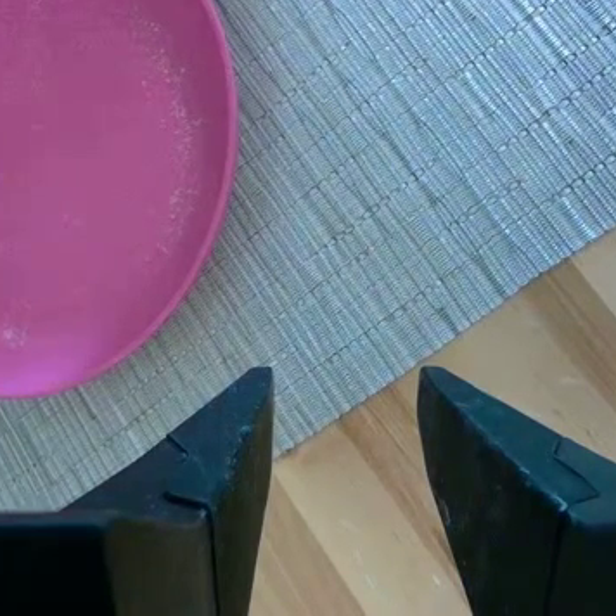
If this photo were rotated 180 degrees, would the placemat at (x=474, y=121) end up left of centre?
yes
With pixel x increasing to the right, is the placemat at (x=474, y=121)'s x-coordinate minus the image centre's x positive or negative?
positive
